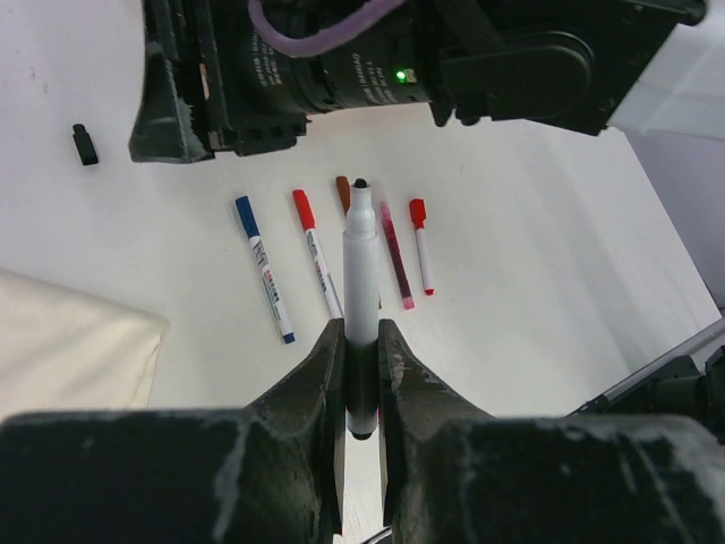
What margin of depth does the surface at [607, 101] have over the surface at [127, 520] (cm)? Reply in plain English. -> The difference in camera distance, the surface at [607, 101] minus the surface at [127, 520], is 14 cm.
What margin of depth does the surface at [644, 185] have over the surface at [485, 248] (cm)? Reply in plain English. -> The difference in camera distance, the surface at [644, 185] minus the surface at [485, 248], is 18 cm.
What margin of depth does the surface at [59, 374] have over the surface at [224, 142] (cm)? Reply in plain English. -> The difference in camera distance, the surface at [59, 374] minus the surface at [224, 142], is 7 cm.
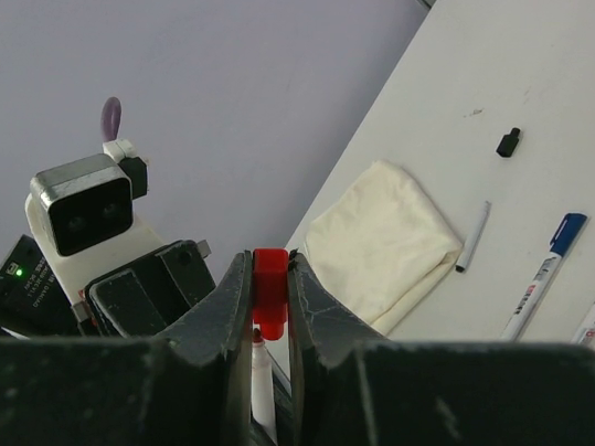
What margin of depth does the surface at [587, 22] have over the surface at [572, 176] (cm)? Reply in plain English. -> The difference in camera distance, the surface at [587, 22] minus the surface at [572, 176], is 8 cm.
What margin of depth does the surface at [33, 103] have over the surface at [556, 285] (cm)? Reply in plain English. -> The difference in camera distance, the surface at [33, 103] minus the surface at [556, 285], is 26 cm.
